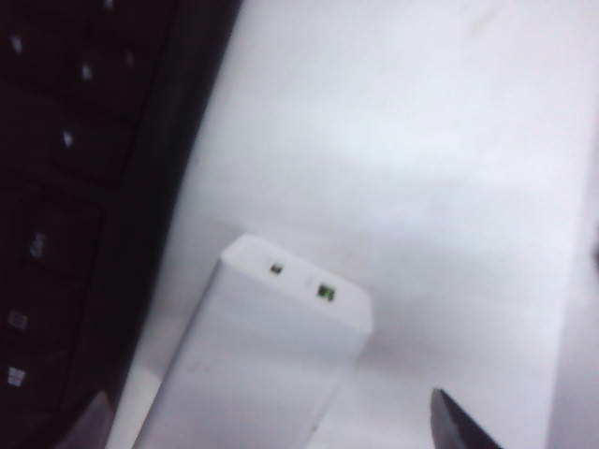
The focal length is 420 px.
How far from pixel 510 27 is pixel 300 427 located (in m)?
0.12

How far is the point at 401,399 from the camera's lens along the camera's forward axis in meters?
0.14

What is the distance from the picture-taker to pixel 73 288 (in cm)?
12.4

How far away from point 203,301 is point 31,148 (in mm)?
62

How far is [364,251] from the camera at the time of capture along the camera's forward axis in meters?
0.14

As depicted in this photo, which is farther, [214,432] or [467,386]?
[467,386]

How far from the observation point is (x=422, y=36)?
0.399 feet

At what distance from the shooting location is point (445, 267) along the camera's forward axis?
0.438 ft

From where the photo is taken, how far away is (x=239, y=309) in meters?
0.11

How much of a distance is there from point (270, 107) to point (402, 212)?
52 mm

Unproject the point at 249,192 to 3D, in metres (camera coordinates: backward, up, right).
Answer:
(-0.135, 0.011, -0.018)

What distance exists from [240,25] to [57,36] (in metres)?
0.05

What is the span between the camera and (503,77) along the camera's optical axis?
12.1 cm

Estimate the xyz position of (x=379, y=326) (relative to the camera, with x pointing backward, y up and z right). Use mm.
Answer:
(-139, -33, 24)

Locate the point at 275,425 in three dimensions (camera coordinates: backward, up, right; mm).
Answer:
(-114, -53, -9)

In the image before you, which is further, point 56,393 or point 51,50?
point 56,393

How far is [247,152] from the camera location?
0.13 meters

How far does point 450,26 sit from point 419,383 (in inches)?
4.35

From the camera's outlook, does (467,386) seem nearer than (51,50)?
No

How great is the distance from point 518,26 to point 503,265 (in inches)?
2.71

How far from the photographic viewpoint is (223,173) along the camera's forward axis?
0.441ft
